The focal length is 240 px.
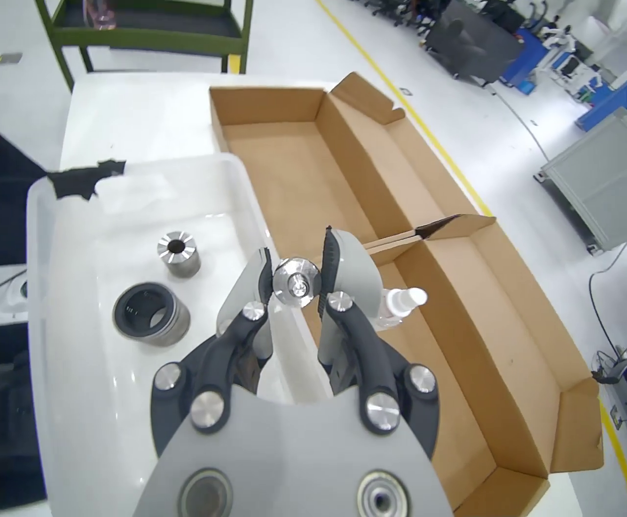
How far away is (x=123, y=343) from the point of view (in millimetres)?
239

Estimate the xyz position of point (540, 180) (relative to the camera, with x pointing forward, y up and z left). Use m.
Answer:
(1.943, 0.619, -2.117)

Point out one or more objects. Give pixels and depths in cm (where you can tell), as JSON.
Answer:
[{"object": "clear plastic bin", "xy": [245, 181]}, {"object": "small white bottle", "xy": [399, 304], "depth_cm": 20.3}, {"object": "black ring bearing", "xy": [150, 315]}, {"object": "small grey slotted collet", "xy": [179, 253], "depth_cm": 25.8}]

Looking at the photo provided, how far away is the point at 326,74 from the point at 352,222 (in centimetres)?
188.5

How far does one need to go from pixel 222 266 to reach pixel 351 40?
284.4 cm

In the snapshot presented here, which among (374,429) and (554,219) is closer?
(374,429)

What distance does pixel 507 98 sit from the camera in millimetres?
2759

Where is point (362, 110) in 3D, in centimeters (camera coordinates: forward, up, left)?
(48.3, 29.4, -11.9)

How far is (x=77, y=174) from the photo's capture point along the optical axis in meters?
0.202

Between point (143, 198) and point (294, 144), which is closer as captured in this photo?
point (143, 198)

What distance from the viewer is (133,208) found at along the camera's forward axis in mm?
266

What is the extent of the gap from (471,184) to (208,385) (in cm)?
199.5

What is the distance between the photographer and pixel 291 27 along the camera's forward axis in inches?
77.99

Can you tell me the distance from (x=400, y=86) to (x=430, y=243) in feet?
7.458

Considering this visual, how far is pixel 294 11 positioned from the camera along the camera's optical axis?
2.178m

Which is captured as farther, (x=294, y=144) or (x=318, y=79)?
(x=318, y=79)

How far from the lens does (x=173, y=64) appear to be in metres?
1.372

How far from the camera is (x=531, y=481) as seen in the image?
0.738ft
